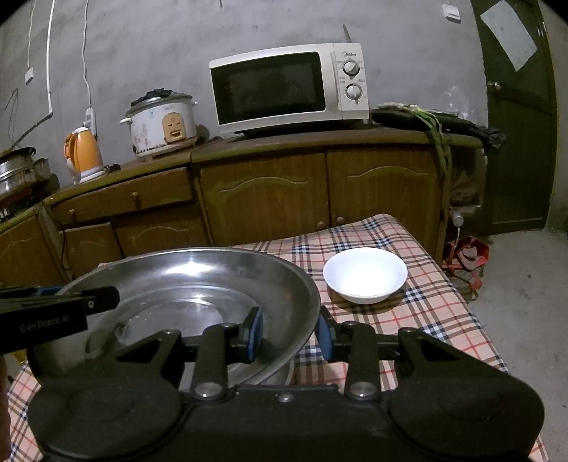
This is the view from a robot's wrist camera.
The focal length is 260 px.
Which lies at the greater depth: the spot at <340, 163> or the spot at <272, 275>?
The spot at <340, 163>.
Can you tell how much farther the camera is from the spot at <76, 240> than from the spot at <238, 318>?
67.3 cm.
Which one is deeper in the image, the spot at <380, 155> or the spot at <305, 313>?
The spot at <380, 155>.
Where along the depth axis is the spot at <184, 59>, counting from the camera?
94.7 cm.
